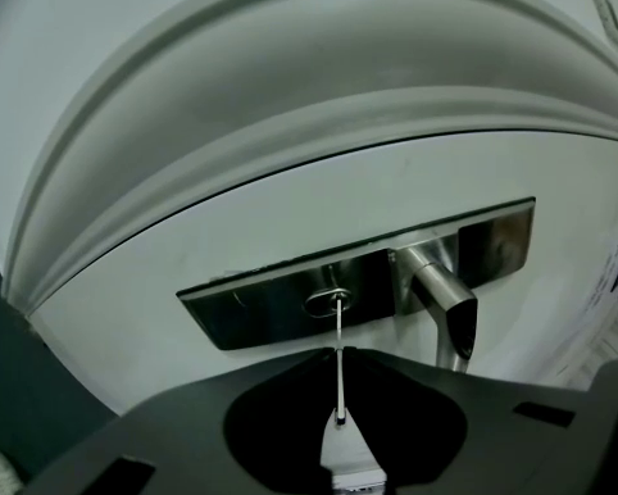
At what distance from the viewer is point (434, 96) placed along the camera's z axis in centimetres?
9.0

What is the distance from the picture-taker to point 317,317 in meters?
0.14

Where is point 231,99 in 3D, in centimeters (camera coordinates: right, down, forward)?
(-4.6, -8.4, 9.3)

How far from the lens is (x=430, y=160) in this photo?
107mm

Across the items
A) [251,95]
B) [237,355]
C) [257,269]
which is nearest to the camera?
[251,95]

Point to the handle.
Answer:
(442, 294)

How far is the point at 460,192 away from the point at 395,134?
0.206 ft

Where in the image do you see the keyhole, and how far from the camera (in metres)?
(328,303), 0.134 metres

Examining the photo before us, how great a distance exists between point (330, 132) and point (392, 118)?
0.134 ft

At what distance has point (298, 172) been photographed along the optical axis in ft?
0.38

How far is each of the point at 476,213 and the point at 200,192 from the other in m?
0.20

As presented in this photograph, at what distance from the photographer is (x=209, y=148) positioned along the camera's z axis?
110 mm

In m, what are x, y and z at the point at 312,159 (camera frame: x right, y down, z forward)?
(0.001, -0.053, 0.112)

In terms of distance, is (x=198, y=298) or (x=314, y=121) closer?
(x=314, y=121)

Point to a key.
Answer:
(340, 326)

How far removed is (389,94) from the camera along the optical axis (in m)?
0.09

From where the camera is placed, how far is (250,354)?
177mm

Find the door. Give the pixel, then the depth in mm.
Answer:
(344, 205), 121 mm

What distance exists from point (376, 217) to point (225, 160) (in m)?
0.10

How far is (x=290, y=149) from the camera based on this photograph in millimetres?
110

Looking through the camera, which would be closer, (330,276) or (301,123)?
(301,123)

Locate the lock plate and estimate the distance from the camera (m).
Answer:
[255, 312], 0.142 m
